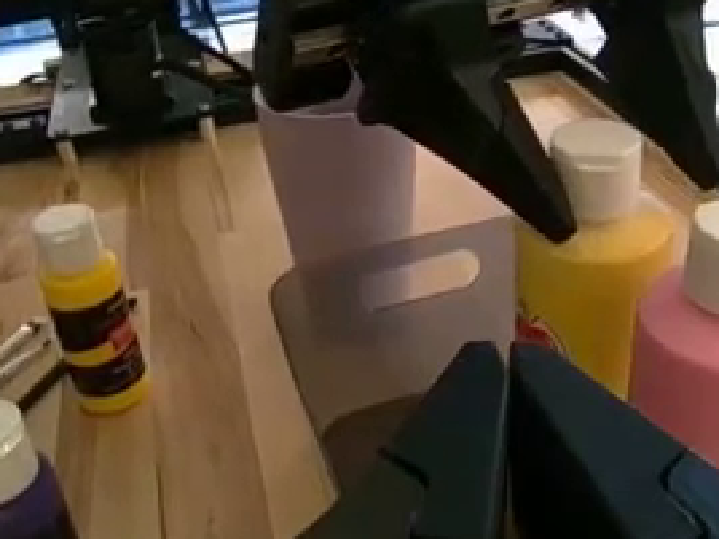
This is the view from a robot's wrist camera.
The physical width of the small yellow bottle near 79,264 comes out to 3.3 cm.
